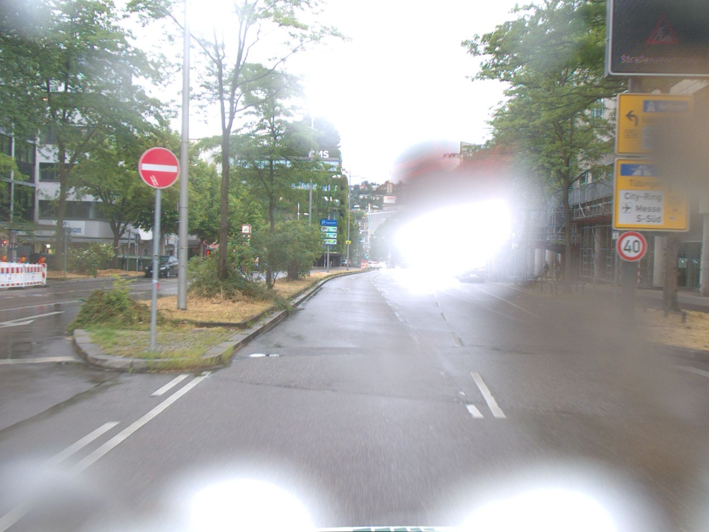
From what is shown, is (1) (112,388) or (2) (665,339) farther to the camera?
(2) (665,339)

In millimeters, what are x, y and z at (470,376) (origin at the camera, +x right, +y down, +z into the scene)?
(1643, 1485, 10093)

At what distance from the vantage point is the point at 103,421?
23.6 ft

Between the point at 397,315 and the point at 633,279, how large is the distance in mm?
30023

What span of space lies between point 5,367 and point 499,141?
26025 mm

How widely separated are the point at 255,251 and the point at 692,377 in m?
19.2

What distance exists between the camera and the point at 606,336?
46.7ft

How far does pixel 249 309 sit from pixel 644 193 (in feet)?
34.2

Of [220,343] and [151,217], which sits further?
[151,217]

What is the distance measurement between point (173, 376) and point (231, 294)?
10.5 meters

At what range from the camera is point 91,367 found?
35.3 feet

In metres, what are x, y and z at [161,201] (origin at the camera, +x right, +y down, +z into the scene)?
(-15.02, -4.75, 55.96)

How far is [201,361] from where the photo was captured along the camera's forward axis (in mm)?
10544

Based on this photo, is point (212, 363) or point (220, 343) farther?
point (220, 343)

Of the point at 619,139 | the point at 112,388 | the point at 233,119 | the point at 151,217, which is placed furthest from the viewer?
the point at 151,217

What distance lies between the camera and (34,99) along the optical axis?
121 feet

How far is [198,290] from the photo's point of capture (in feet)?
69.4

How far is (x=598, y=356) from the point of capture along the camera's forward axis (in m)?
12.2

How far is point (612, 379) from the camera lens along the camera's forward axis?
972 centimetres

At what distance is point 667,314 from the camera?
17.8m

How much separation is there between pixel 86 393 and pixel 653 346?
371 inches

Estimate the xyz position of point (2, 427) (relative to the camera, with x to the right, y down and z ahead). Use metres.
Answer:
(-3.36, 1.47, 6.93)

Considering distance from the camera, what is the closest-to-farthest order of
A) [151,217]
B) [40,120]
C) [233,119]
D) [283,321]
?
[283,321] → [233,119] → [40,120] → [151,217]
